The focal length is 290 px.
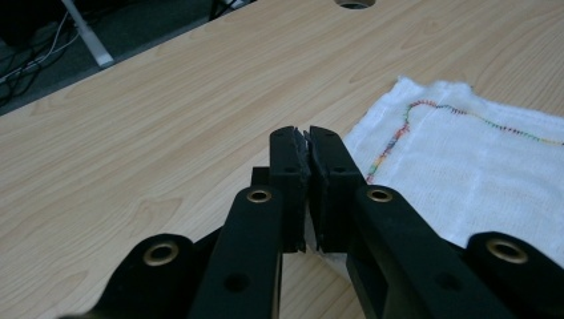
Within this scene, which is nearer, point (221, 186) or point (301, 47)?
point (221, 186)

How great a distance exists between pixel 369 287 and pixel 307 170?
0.04 m

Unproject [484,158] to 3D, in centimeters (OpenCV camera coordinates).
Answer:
(14.4, -0.1, 20.3)

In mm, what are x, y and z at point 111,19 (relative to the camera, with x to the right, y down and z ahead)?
(-1017, -837, 1702)

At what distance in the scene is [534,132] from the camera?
0.22 meters

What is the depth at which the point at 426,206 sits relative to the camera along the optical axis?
0.18m

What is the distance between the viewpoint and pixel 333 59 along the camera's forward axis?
0.918 feet

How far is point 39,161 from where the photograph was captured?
0.721ft

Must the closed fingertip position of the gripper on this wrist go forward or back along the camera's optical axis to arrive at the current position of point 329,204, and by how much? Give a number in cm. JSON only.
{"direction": "back", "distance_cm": 2.6}

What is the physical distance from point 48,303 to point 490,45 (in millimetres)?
405

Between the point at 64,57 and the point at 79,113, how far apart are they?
1.63 m

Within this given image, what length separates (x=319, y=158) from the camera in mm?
90

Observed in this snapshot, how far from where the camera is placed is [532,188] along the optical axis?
0.19 metres

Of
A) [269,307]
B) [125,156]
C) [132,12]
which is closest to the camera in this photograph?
[269,307]

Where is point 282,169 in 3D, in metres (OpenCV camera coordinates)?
(0.000, 0.003, 0.084)

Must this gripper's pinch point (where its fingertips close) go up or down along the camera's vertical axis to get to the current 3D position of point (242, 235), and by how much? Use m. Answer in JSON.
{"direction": "down", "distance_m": 0.021}

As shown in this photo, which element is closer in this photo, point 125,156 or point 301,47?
point 125,156

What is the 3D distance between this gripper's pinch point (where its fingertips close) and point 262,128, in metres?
0.13

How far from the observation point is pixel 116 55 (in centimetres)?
148.1

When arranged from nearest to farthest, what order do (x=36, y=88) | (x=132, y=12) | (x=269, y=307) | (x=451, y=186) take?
(x=269, y=307) < (x=451, y=186) < (x=36, y=88) < (x=132, y=12)

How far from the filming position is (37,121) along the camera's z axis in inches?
9.70

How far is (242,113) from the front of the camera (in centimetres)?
24.1

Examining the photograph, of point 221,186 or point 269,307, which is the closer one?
point 269,307

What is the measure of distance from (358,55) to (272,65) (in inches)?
3.36

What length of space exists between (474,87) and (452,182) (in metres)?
0.11

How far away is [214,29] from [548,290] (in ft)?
1.12

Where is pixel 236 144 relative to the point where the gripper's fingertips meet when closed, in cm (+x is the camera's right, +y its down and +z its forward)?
(-4.0, -0.7, 11.4)
